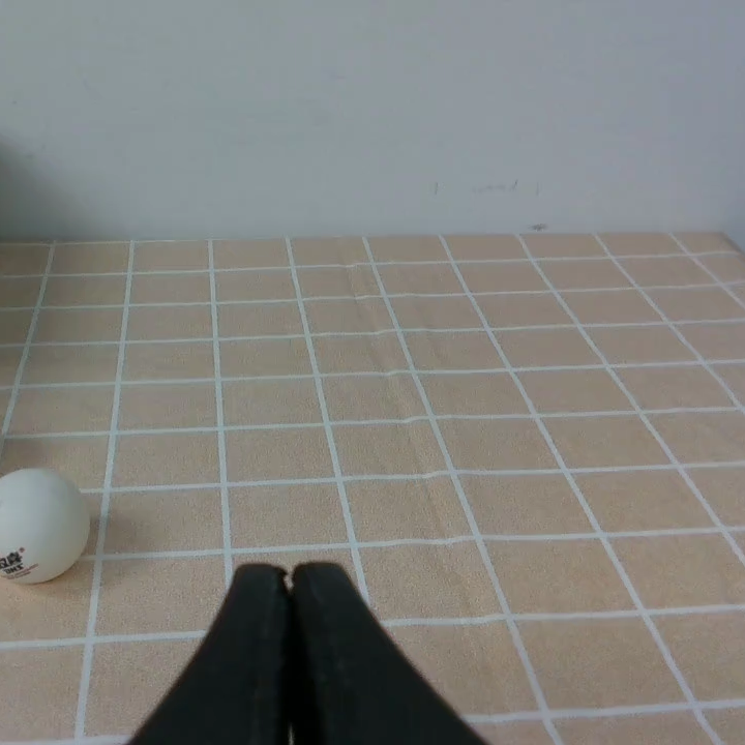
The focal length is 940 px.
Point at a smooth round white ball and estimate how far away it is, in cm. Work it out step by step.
Location: (33, 513)
Edges: (31, 469), (31, 583)
Size in pixels = 583 − 469 = 114 px
True size ≈ 3.9 cm
Depth = focal length × true size / size in pixels = 940 × 3.9 / 114 = 32.2 cm
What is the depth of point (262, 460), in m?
0.399
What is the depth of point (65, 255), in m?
0.567
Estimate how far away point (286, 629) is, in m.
0.098
